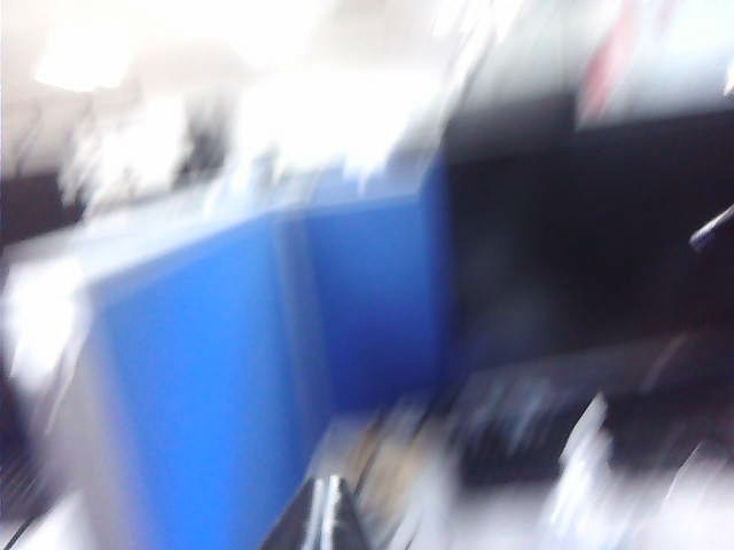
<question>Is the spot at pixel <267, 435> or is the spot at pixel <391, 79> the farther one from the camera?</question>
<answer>The spot at pixel <391, 79>.</answer>
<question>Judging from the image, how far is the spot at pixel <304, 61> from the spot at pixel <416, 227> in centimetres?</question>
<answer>192.0 cm.</answer>
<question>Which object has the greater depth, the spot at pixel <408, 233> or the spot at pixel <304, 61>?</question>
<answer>The spot at pixel <304, 61>.</answer>
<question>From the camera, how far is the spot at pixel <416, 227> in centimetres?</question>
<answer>88.2 cm.</answer>
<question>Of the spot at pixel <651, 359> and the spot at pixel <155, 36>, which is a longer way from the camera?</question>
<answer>The spot at pixel <155, 36>.</answer>
